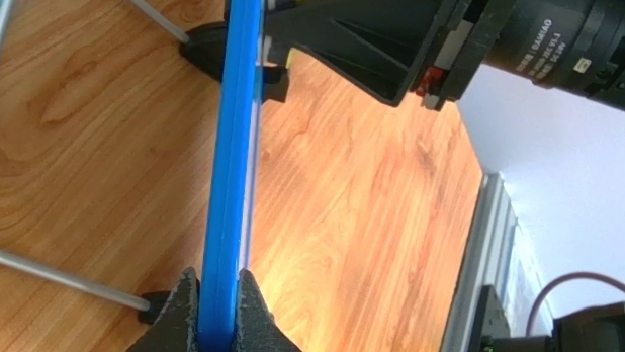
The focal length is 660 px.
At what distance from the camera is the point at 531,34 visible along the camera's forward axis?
0.981 ft

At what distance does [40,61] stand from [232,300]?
0.191 m

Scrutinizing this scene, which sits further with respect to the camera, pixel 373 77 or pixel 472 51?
pixel 373 77

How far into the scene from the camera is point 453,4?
290 millimetres

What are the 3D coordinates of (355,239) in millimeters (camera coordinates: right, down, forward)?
(29, 47, 489)

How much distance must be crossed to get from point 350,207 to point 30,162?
11.12 inches

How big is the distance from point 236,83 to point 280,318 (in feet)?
0.894

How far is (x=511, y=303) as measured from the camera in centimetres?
78.4

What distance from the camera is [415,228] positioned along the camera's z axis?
0.597 metres

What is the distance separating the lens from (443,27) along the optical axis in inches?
11.80

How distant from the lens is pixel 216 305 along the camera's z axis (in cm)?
11.3

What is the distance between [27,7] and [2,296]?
0.122 m

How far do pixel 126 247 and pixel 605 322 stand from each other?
0.459 m

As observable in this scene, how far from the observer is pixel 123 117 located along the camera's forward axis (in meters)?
0.301

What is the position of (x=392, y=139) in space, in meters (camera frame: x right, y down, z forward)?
(0.068, -0.032, 0.598)

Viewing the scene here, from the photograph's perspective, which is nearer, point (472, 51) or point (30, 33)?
point (30, 33)

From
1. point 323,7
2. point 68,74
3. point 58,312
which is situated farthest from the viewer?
point 323,7

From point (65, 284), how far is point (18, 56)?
0.094 metres

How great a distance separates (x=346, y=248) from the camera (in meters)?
0.473

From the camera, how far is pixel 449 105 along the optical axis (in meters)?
0.772

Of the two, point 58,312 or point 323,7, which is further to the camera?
point 323,7

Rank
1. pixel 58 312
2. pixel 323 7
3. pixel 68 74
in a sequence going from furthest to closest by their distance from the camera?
pixel 323 7, pixel 68 74, pixel 58 312

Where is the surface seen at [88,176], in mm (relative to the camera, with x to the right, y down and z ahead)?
(-97, 0, 273)
